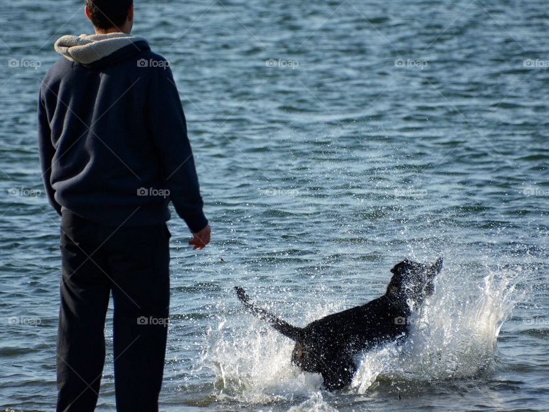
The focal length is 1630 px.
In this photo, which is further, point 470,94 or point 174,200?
point 470,94

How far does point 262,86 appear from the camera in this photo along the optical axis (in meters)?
29.5

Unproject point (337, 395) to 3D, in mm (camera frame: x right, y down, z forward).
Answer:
(379, 1138, 9767)

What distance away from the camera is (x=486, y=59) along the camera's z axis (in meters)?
31.3

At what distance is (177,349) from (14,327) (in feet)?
5.28

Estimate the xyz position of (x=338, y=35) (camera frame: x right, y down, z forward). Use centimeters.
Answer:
(145, -385, 3663)

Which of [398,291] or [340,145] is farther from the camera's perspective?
[340,145]

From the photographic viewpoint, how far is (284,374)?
1013cm

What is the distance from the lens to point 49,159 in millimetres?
7021

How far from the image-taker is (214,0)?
43620 mm

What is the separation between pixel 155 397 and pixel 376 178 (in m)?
11.6

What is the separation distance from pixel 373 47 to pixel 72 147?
2841 centimetres

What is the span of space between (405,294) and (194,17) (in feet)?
104

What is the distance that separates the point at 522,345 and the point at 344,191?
22.0 ft

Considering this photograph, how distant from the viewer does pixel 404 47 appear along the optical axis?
33.6 meters

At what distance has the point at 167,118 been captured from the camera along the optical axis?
20.9 ft

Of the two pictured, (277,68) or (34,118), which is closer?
(34,118)

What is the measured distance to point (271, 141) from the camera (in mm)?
22406

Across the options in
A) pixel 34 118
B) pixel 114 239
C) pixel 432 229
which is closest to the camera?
pixel 114 239

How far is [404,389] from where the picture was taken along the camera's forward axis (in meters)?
9.96

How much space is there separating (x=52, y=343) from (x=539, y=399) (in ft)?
12.5

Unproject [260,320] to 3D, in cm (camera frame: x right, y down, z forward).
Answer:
(-10, 81, 1143)

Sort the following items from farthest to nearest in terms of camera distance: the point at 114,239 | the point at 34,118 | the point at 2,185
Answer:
1. the point at 34,118
2. the point at 2,185
3. the point at 114,239
